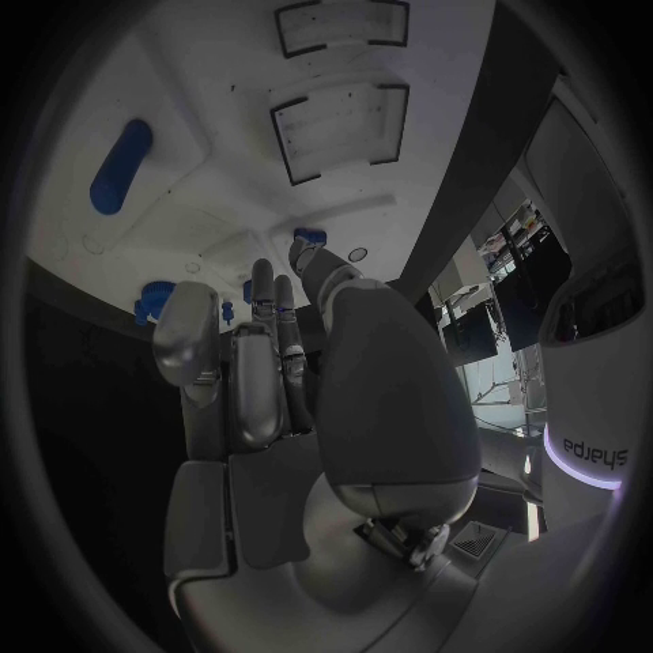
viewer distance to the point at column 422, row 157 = 0.106 m
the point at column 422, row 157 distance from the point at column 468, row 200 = 0.106 m
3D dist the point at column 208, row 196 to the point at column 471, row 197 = 0.259 m
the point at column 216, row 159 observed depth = 0.081 m
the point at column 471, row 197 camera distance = 0.150 m
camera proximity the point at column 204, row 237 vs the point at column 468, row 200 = The point at column 204, row 237
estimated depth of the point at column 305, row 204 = 0.132 m
